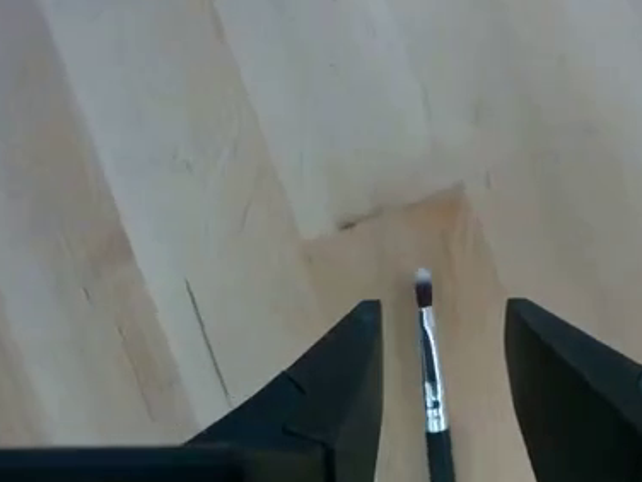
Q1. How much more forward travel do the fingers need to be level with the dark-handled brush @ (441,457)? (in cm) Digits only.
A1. 1.3

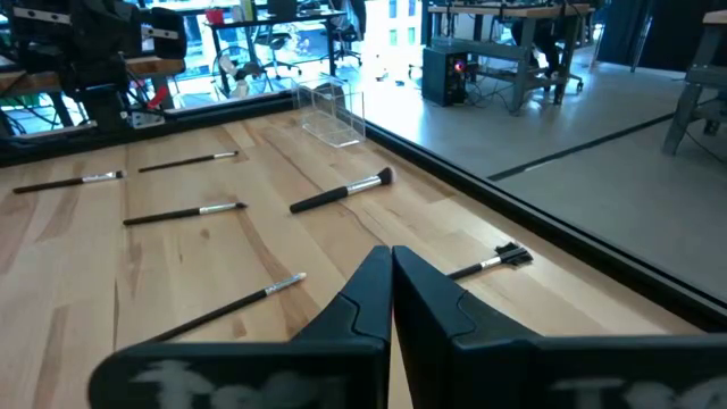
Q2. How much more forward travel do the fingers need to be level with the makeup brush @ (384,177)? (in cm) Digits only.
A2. 33.4

